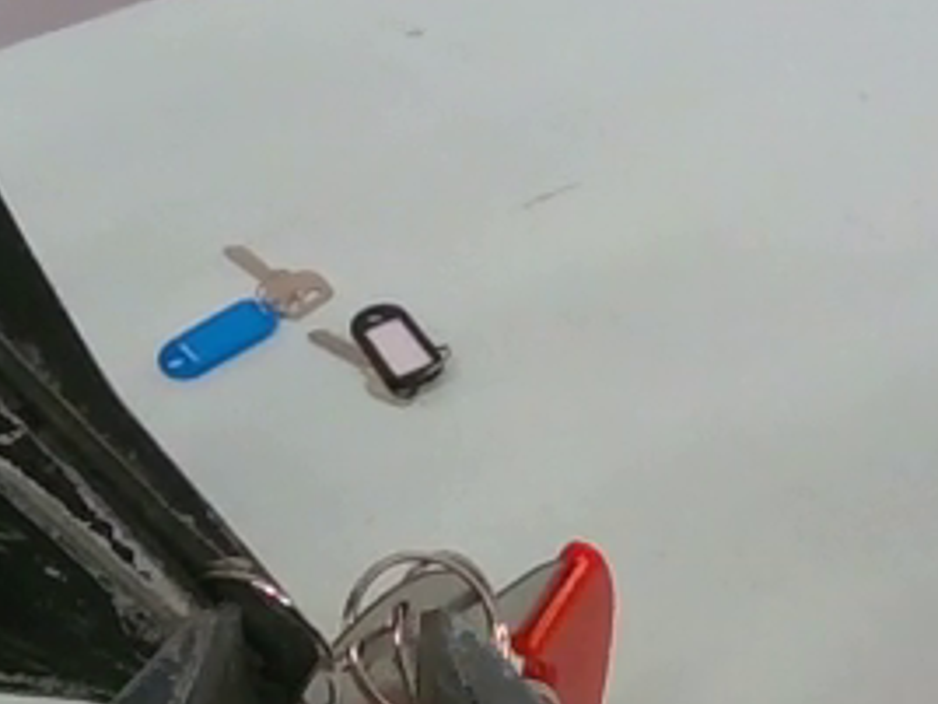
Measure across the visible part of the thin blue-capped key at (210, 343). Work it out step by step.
Actual span ≈ 4.5 cm
Endpoints: (167, 370), (269, 309)
Span in pixels = √((269 − 167)² + (370 − 309)²) = 119 px
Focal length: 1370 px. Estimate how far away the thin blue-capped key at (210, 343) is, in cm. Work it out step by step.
Depth = focal length × actual span ÷ span in pixels = 1370 × 4.5 ÷ 119 = 51.8 cm
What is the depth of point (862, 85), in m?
0.570
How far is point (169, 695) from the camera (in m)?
0.116
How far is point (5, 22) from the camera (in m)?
0.707
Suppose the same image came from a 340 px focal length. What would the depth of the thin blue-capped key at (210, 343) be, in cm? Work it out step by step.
Depth = focal length × actual span ÷ span in pixels = 340 × 4.5 ÷ 119 = 12.9 cm
